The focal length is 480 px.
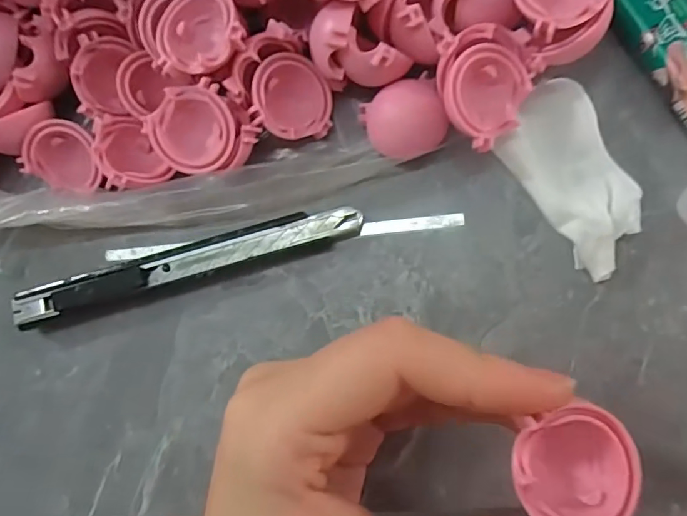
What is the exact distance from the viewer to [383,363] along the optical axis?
10.8 cm

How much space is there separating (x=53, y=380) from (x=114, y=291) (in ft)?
0.147

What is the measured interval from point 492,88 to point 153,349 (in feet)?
0.506

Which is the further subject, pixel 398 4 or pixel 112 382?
pixel 112 382

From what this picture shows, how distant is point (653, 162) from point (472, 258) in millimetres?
70

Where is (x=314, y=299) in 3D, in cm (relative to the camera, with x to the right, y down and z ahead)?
(-1.1, 1.5, 17.8)

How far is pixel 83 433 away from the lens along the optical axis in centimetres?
18.5

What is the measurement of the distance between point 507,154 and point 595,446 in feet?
0.318

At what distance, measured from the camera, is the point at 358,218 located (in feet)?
0.577

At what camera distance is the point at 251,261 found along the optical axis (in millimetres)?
183

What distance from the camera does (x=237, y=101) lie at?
0.168 m

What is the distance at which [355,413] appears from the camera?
0.109 m

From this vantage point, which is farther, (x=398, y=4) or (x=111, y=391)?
(x=111, y=391)

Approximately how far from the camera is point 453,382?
0.106 m

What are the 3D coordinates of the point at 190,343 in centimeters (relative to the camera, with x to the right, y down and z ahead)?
(-5.8, 3.2, 18.3)

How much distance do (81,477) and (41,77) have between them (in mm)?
152

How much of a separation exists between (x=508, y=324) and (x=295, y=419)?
3.66 inches

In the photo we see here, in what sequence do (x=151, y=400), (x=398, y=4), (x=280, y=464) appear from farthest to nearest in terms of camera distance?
(x=151, y=400) > (x=398, y=4) > (x=280, y=464)

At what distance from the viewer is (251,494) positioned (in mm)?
109

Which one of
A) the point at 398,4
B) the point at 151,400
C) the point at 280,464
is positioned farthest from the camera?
the point at 151,400

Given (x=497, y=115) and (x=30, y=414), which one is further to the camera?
(x=30, y=414)

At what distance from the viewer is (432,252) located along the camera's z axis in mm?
175

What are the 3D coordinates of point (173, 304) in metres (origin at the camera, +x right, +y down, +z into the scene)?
(-0.065, 0.018, 0.184)
